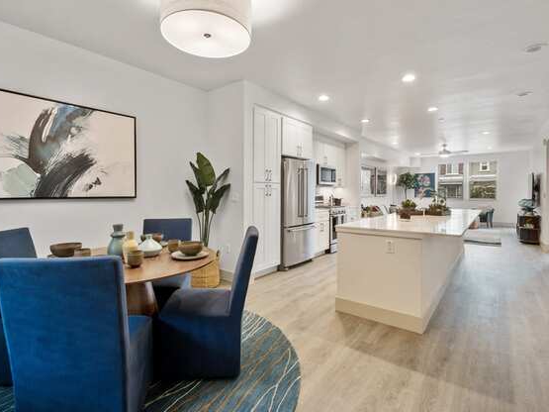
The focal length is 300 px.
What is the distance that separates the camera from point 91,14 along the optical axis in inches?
98.3

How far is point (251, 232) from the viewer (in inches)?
74.2

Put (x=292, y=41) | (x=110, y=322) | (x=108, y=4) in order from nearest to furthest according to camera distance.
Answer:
1. (x=110, y=322)
2. (x=108, y=4)
3. (x=292, y=41)

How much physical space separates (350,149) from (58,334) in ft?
21.8

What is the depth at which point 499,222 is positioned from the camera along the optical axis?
10559 mm

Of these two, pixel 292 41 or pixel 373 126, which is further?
pixel 373 126

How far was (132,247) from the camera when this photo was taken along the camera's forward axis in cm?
188

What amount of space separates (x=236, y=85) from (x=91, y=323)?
11.2 ft

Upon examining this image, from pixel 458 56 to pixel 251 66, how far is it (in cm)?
225

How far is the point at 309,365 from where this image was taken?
2.09 m

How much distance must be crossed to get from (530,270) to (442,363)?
3.60 meters

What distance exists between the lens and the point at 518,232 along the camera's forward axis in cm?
723

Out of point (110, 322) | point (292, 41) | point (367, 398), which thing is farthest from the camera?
point (292, 41)

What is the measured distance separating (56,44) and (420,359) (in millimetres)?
4242

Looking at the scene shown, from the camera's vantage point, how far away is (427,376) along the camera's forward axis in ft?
6.41

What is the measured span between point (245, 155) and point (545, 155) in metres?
6.40

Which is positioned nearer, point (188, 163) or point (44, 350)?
point (44, 350)

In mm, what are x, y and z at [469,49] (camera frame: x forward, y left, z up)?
(2958, -1963, 1580)

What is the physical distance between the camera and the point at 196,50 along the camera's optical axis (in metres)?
2.03

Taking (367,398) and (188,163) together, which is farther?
(188,163)

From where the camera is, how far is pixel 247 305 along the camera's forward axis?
3.21 metres

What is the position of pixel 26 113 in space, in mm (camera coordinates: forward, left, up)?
(2697, 2236, 835)

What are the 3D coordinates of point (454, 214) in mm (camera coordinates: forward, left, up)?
(4424, -2710, -124)
